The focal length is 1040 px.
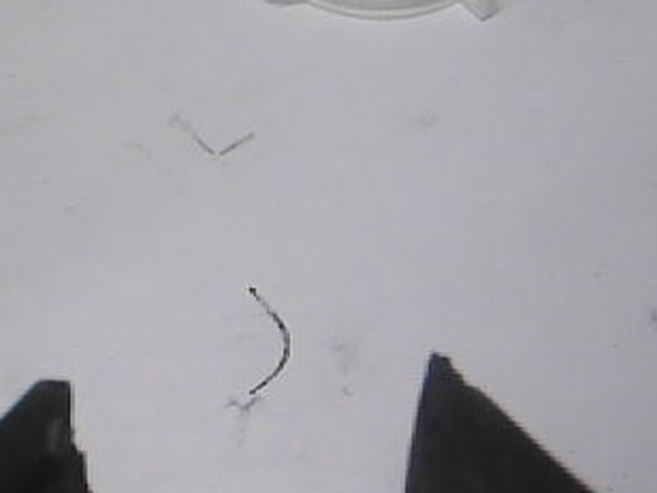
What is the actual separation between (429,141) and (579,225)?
6.6 cm

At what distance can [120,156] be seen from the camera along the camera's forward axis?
41.2 cm

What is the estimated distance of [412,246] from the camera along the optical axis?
15.62 inches

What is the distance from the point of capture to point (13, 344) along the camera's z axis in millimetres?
369

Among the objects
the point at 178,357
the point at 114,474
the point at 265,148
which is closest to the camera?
the point at 114,474

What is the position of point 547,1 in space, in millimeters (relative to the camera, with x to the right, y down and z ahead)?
(95, -107, 463)

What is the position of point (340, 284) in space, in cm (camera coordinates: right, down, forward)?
(0.4, 1.4, 38.8)

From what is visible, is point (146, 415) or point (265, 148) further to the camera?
point (265, 148)

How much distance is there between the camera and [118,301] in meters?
0.380

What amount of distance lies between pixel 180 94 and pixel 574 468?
0.688 feet

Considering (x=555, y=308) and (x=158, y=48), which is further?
(x=158, y=48)

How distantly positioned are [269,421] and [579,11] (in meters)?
0.230

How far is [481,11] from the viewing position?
45.3 cm

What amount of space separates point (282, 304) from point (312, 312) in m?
0.011

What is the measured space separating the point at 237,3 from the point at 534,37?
0.422 ft

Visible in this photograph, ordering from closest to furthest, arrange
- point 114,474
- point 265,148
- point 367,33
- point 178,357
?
point 114,474, point 178,357, point 265,148, point 367,33

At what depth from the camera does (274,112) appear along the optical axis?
0.426 m

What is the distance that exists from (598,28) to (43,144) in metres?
0.239

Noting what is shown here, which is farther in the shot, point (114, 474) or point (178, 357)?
point (178, 357)

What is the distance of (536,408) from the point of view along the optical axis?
0.367 meters

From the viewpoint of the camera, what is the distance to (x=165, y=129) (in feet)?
1.377

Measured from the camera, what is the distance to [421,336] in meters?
0.378

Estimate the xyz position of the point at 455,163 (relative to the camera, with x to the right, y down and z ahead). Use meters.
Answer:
(0.050, -0.033, 0.417)
